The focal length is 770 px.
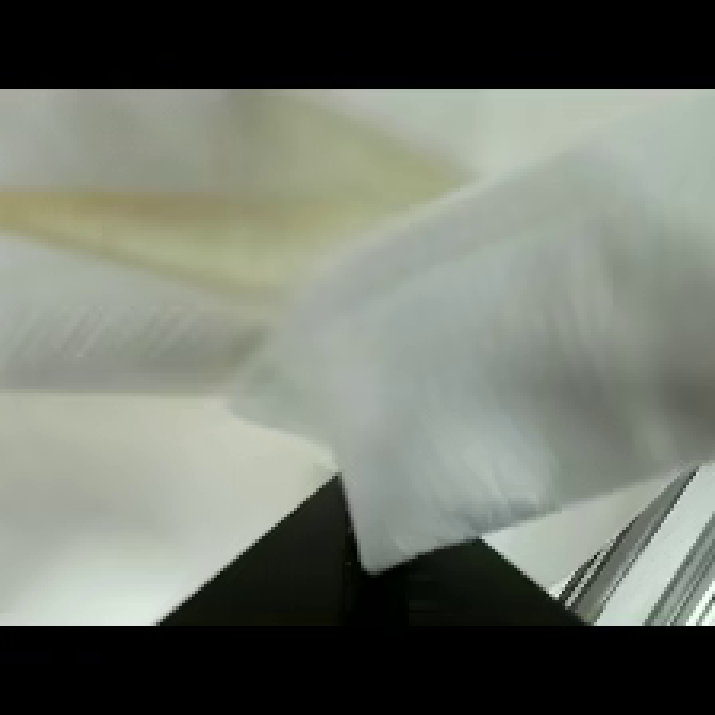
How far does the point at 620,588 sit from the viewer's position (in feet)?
1.429

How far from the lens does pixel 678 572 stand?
0.465 m

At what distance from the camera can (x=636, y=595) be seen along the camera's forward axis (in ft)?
1.456

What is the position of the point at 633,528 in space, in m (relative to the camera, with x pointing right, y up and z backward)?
(0.171, -0.091, -0.436)

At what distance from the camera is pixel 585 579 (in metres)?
0.415

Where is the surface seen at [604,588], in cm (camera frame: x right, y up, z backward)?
(15.0, -12.2, -42.4)

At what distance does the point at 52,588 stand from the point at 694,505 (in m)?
0.385

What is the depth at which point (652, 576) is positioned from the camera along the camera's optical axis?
451 mm

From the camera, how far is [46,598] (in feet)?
0.775

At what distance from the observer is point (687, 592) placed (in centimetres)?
46.4

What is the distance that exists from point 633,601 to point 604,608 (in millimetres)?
26

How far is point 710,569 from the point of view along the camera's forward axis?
47.3cm

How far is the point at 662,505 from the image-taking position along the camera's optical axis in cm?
45.1

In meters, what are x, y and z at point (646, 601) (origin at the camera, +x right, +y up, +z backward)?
(0.183, -0.136, -0.449)
